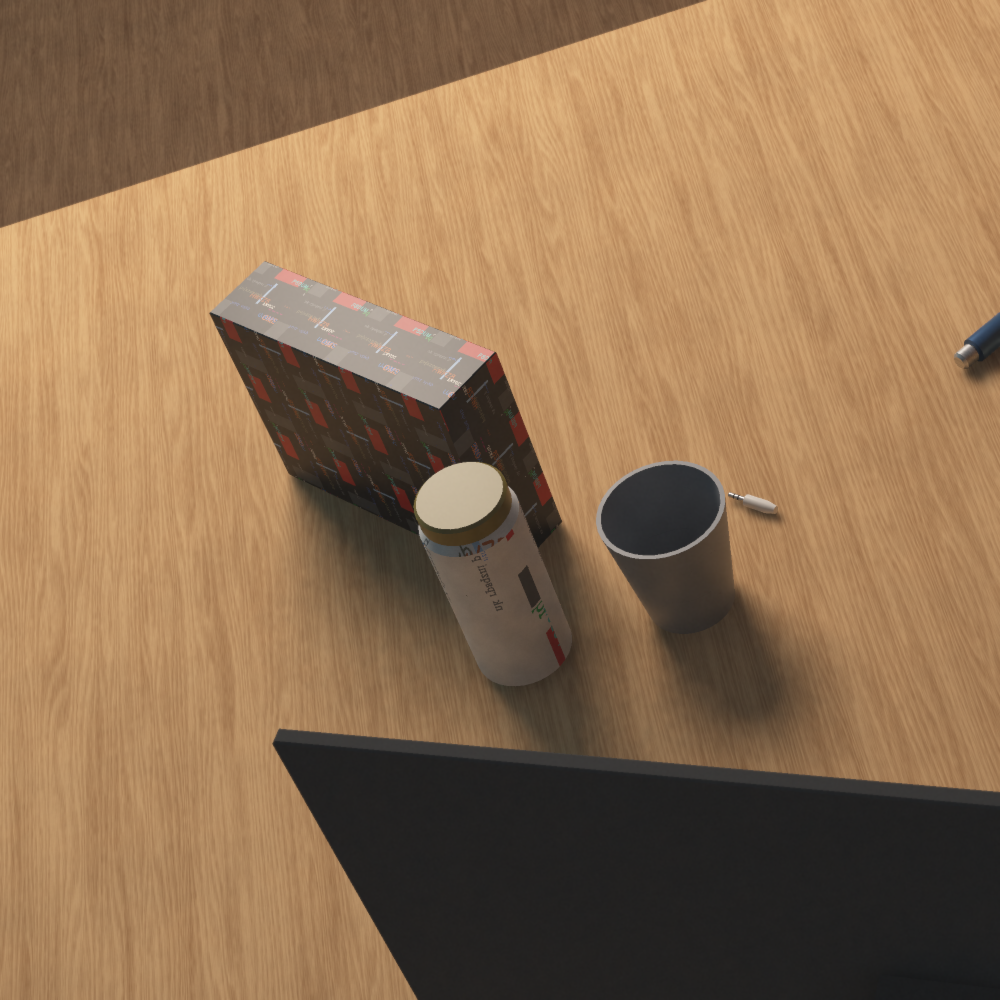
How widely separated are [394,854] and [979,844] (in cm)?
26.7

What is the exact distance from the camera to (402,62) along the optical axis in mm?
3681

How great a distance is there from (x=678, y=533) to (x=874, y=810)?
0.642 metres

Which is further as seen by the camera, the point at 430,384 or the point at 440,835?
the point at 430,384

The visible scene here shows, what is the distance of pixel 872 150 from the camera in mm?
1791

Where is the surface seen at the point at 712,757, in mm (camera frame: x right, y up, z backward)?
(128, -155, -1446)

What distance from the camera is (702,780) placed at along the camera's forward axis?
36.36 inches

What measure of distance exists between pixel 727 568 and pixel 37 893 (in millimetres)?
483

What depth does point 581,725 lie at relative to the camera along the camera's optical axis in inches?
58.72

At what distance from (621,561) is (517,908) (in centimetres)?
45.6

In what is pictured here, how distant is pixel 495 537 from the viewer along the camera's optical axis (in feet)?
4.703

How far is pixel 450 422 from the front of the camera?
1495mm

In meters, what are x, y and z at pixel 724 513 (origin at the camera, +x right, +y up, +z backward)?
(0.137, -0.008, -1.466)

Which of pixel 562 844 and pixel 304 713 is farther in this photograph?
pixel 304 713

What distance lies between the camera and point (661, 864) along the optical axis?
978 mm

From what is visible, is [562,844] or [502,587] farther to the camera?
[502,587]

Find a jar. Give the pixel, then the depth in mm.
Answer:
(492, 573), 1446 mm

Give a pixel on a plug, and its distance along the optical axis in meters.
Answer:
[755, 503], 1.568 meters

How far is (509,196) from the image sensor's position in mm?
1876
